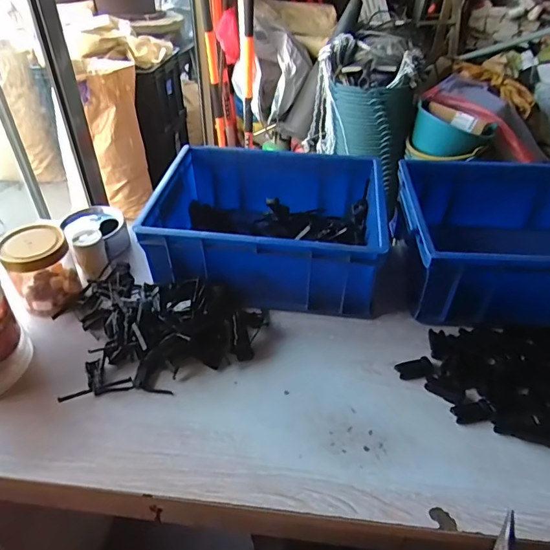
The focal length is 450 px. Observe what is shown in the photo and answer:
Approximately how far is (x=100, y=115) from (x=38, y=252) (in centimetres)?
139.4

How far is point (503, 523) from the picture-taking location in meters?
0.420

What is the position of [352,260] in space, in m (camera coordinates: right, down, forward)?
(0.099, -0.019, 0.576)

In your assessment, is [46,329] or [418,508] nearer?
[418,508]

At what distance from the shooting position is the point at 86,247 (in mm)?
673

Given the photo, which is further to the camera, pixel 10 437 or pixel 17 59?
pixel 17 59

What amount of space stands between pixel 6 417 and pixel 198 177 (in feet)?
1.553

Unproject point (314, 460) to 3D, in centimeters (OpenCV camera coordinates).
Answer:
(4.2, 20.1, 48.6)

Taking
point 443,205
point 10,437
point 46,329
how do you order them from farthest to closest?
point 443,205, point 46,329, point 10,437

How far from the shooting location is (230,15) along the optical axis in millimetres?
1728

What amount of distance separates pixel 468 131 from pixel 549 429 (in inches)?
48.57

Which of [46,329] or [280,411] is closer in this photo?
[280,411]

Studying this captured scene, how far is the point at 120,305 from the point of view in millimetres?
553

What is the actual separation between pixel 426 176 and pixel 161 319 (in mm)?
500

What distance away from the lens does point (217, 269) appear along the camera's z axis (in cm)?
62.2

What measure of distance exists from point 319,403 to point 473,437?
176mm

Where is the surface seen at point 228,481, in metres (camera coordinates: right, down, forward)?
(-0.048, 0.216, 0.469)

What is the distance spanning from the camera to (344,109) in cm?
160.0

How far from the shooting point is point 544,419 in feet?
1.674

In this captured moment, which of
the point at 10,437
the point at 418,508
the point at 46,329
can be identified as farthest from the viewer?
the point at 46,329

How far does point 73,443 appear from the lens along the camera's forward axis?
49.5 centimetres

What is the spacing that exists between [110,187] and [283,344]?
1.602 meters

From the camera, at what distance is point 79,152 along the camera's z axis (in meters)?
1.124
